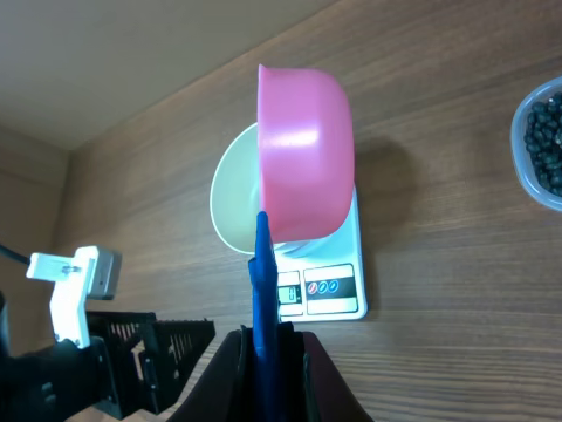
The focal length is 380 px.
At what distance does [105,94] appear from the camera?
80.5 centimetres

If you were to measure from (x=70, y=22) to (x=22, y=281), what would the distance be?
624mm

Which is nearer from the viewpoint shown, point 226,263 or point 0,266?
point 226,263

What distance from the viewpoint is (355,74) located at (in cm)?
53.0

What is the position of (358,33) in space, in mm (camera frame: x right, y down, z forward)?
(112, -254, 544)

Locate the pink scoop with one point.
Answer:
(308, 147)

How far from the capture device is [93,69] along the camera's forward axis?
2.388ft

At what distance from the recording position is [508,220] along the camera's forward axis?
0.38 meters

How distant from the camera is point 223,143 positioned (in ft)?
2.16

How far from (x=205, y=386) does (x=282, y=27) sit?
666mm

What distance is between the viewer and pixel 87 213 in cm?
89.3

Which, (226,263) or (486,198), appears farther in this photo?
(226,263)

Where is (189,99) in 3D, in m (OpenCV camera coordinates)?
(-0.185, -0.225, 0.760)

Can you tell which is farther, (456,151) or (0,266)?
(0,266)

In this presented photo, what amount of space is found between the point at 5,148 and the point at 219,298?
2.423 feet

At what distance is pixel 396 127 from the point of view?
18.59 inches

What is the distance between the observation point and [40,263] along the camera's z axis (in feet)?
0.95

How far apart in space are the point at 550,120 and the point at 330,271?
10.14 inches
